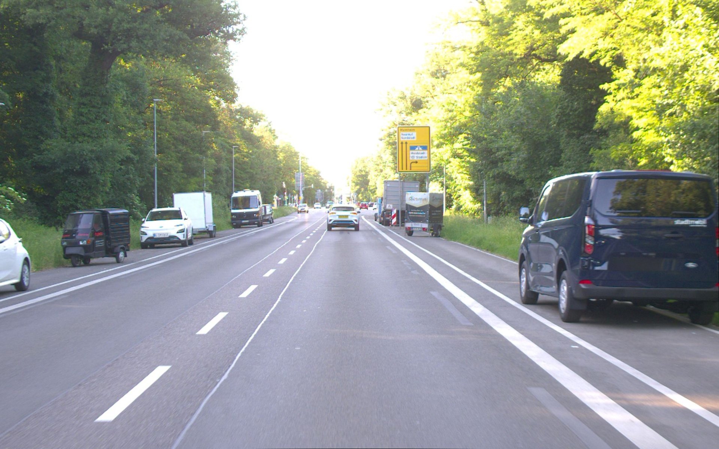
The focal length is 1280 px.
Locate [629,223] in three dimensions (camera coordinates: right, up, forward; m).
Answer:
(3.37, -0.04, 15.91)

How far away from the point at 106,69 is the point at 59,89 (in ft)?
13.3

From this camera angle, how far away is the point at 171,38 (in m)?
57.7

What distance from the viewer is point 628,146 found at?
45433mm

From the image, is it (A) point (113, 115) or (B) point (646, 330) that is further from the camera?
(A) point (113, 115)

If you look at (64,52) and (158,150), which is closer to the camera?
(64,52)

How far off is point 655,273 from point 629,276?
0.32 meters

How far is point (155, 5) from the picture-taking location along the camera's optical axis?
2275 inches

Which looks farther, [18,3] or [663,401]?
[18,3]

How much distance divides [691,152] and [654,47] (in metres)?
4.78

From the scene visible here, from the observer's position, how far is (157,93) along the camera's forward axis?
78624 millimetres

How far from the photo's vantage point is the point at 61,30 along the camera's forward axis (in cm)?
5854

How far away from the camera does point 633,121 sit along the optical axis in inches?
1805

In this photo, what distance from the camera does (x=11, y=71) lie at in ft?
214

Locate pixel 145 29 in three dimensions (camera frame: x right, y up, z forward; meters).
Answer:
(-9.53, 8.53, 57.77)

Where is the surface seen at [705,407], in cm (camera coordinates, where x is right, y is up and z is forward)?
(268, -143, 987)

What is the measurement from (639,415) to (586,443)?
136cm

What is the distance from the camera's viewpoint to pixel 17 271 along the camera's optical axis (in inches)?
928

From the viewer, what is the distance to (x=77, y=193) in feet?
208

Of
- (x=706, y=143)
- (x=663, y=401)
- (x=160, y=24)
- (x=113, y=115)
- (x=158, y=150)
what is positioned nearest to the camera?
(x=663, y=401)

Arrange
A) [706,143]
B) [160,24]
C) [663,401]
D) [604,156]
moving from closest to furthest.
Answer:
[663,401] < [706,143] < [604,156] < [160,24]

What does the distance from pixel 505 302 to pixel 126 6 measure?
133ft

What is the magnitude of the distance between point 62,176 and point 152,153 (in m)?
13.9
